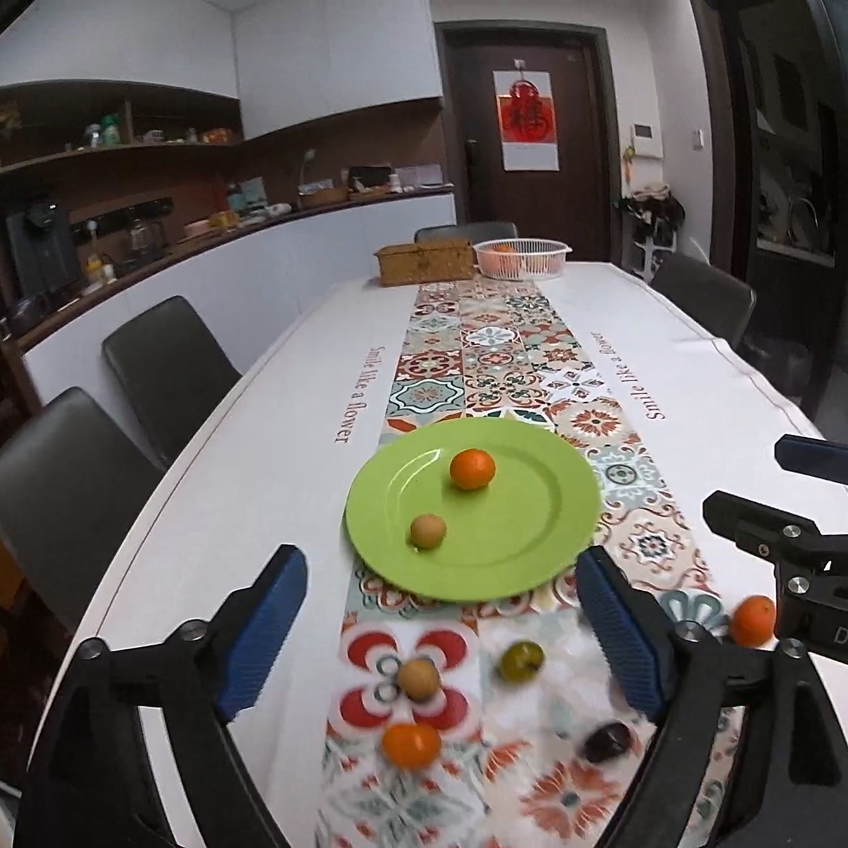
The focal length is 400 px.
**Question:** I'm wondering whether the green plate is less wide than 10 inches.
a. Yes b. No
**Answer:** a. Yes

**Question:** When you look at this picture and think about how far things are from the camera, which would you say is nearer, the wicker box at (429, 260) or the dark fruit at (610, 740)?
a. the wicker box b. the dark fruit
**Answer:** b. the dark fruit

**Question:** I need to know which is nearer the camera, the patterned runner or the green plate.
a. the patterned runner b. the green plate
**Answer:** b. the green plate

